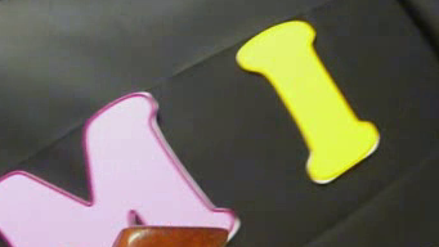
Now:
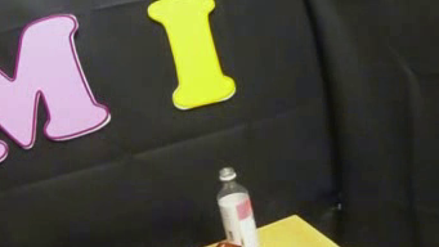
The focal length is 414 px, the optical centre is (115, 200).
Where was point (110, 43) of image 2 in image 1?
[205, 117]
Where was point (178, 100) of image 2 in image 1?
[316, 173]
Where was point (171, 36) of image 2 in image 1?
[279, 87]
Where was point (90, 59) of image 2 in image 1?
[187, 147]
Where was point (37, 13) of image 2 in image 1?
[97, 100]
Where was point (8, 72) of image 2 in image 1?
[82, 194]
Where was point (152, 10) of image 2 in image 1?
[243, 59]
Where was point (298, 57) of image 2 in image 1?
[423, 72]
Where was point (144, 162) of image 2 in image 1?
out of view
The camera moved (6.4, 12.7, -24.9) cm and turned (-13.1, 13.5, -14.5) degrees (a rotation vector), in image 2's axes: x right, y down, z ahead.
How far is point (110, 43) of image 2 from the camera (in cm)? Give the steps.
Match in image 1: (205, 117)
Lens distortion: too large to triangulate
Estimated depth ~ 86.8 cm
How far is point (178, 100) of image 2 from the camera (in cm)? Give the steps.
Match in image 1: (316, 173)
Lens distortion: too large to triangulate
Estimated depth ~ 92.4 cm
